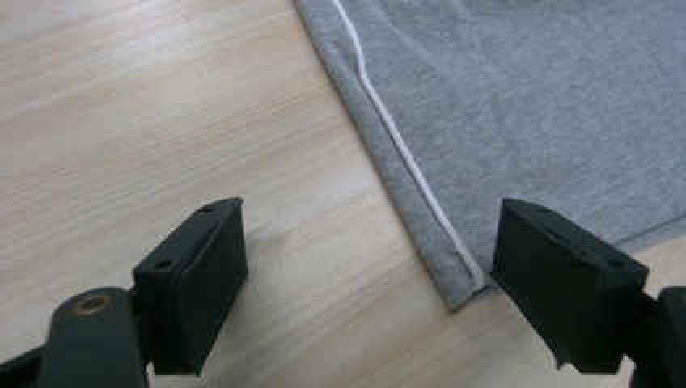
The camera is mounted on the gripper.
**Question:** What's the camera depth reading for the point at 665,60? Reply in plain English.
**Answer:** Approximately 16.1 centimetres.

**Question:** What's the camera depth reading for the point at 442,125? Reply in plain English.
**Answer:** Approximately 13.1 centimetres.

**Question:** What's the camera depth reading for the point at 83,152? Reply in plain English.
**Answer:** Approximately 11.2 centimetres.

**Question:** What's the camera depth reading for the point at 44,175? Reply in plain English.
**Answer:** Approximately 10.7 centimetres.

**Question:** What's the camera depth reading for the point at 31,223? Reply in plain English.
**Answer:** Approximately 10.0 centimetres.

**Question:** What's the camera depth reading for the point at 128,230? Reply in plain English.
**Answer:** Approximately 10.3 centimetres.

